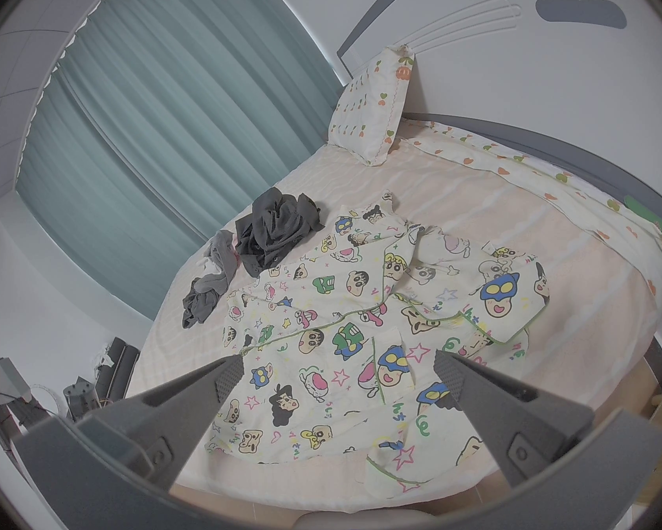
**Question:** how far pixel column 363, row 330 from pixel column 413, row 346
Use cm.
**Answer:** About 7.6cm.

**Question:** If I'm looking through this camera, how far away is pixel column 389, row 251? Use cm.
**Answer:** About 30.5cm.

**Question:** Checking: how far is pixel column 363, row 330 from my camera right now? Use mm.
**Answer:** About 274mm.

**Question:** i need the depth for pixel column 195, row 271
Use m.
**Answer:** About 1.126m.

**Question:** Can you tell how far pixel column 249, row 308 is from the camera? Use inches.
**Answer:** About 18.6in.

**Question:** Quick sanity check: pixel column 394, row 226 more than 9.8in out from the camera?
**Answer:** Yep.

